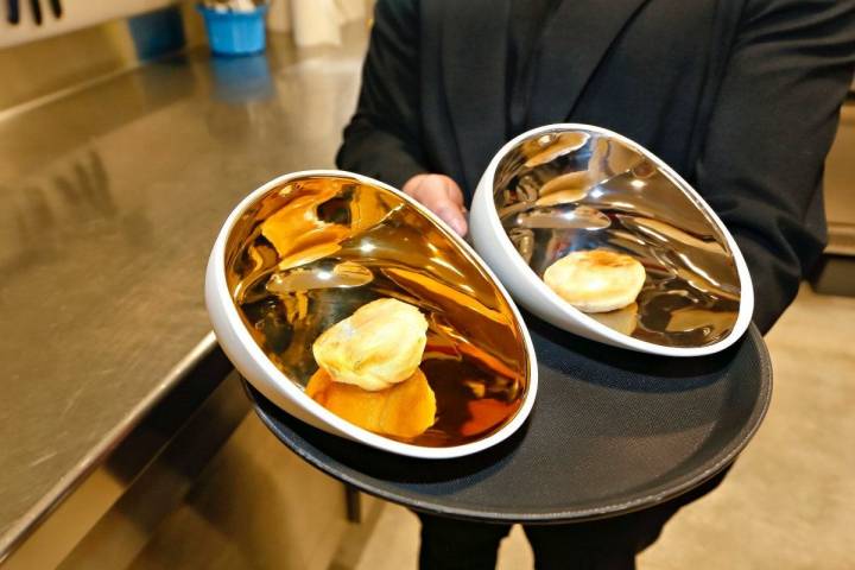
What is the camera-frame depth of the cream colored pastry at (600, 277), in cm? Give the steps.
Edges: (544, 282), (645, 268)
Physical size across the line of sight ≈ 6.9 cm
Size in pixels = sqrt((645 - 544)^2 + (282 - 268)^2) = 102 px
Focal length ≈ 630 px
Distance = focal length * physical size / size in pixels = 630 * 6.9 / 102 = 42.6 cm
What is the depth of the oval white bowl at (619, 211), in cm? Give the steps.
Edges: (481, 177), (753, 313)
Physical size across the line of sight ≈ 19.1 cm
Size in pixels = sqrt((753 - 481)^2 + (313 - 177)^2) = 304 px
Distance = focal length * physical size / size in pixels = 630 * 19.1 / 304 = 39.6 cm
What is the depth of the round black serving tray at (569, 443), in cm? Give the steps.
Edges: (252, 404), (771, 404)
Physical size across the line of sight ≈ 27.6 cm
Size in pixels = 771 - 252 = 519 px
Distance = focal length * physical size / size in pixels = 630 * 27.6 / 519 = 33.5 cm
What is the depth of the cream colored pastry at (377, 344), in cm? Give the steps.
Edges: (312, 346), (425, 346)
Physical size across the line of sight ≈ 6.7 cm
Size in pixels = 425 - 312 = 113 px
Distance = focal length * physical size / size in pixels = 630 * 6.7 / 113 = 37.4 cm
